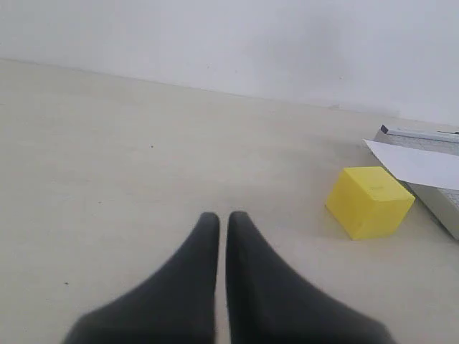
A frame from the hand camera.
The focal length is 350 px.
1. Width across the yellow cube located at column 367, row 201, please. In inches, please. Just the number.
3.6
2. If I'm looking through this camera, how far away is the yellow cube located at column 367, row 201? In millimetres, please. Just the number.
388
